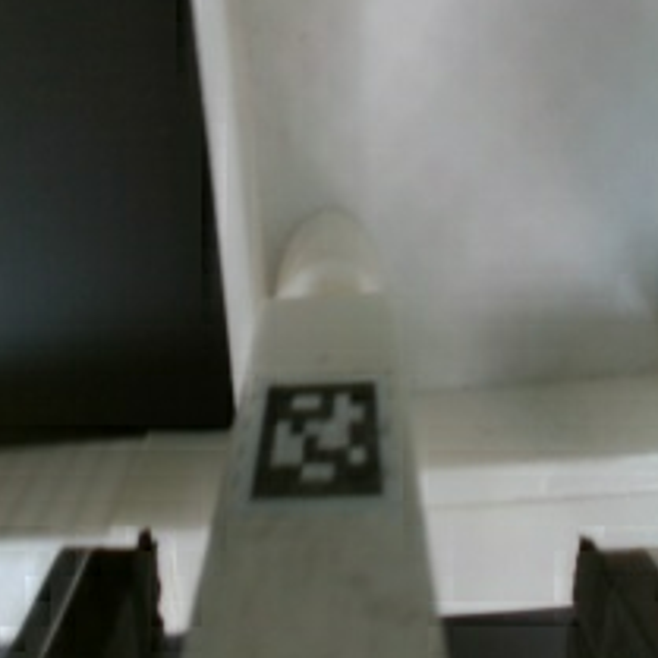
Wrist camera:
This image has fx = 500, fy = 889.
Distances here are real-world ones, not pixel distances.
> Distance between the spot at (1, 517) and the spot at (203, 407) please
5.9 centimeters
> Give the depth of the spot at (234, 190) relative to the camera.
11.6 centimeters
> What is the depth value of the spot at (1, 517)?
14.6 centimeters
